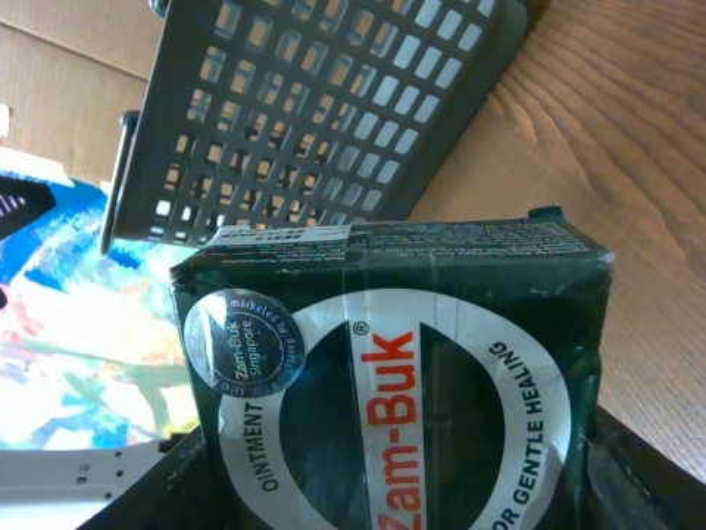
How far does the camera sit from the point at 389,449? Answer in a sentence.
The distance between the lens and the point at 389,449 is 0.070m.
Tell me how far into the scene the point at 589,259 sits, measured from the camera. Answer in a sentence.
Relative to the camera, the point at 589,259 sits at a depth of 0.060m.
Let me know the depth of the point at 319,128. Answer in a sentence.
The depth of the point at 319,128 is 0.418m.
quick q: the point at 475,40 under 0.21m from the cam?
No.
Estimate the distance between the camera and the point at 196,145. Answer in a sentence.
The distance from the camera to the point at 196,145 is 0.400m.
